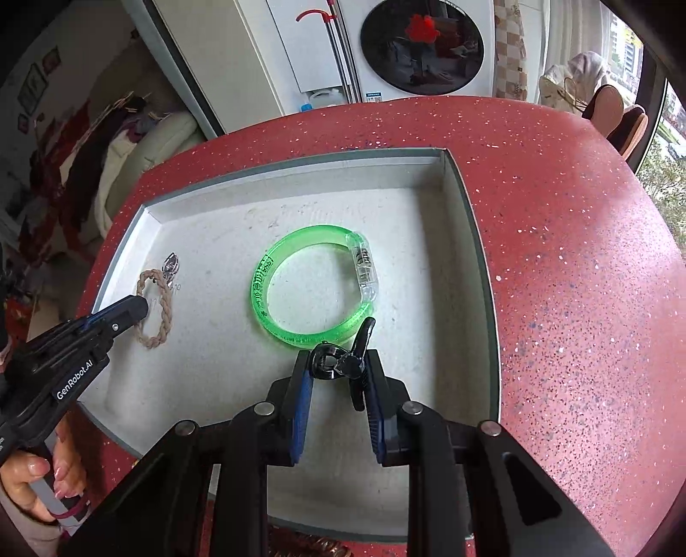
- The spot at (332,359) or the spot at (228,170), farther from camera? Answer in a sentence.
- The spot at (228,170) is the farther one.
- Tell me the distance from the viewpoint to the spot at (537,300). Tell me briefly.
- Roughly 12.6 cm from the viewpoint.
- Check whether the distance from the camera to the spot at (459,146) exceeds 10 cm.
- Yes
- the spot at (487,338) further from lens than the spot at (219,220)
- No
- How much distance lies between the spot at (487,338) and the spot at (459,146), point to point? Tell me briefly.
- Roughly 19.2 cm in a straight line.
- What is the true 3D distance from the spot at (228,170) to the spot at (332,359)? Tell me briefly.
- Straight line: 25.1 cm.
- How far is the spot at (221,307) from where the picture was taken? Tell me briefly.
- About 16.8 cm.
